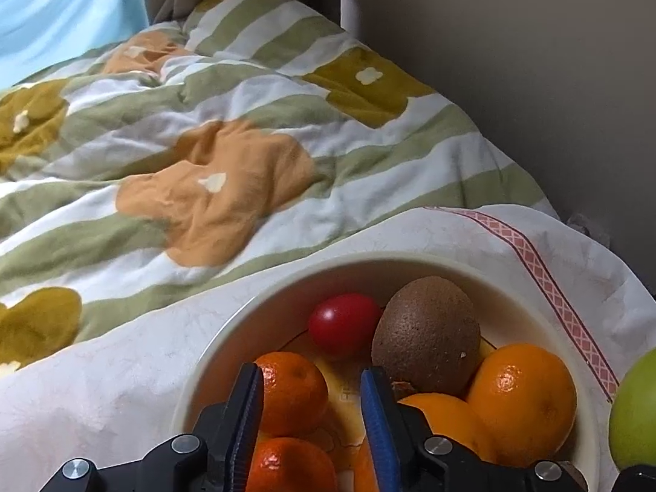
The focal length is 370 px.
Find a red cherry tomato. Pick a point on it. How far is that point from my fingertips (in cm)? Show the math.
Where the fingertips would meet: at (312, 377), depth ~ 13.1 cm
Red cherry tomato: at (343, 324), depth ~ 16.8 cm
Ahead = object depth - fingertip depth = 16.8 - 13.1 = 3.7 cm
Right of the fingertips ~ 1.4 cm
Down from the fingertips ~ -1.5 cm
Total distance = sqrt(ahead**2 + right**2 + down**2) = sqrt(3.7**2 + 1.4**2 + (-1.5)**2) = 4.2 cm
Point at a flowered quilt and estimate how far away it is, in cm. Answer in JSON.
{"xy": [172, 163], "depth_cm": 52.2}
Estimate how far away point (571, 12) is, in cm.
42.2
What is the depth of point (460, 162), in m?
0.48
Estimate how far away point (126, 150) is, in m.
0.50
